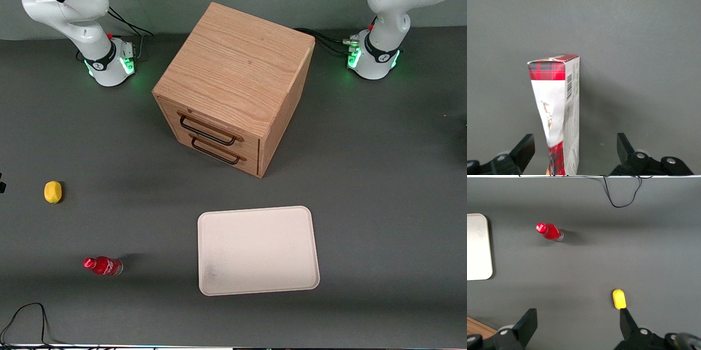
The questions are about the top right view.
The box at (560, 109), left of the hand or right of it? Left.
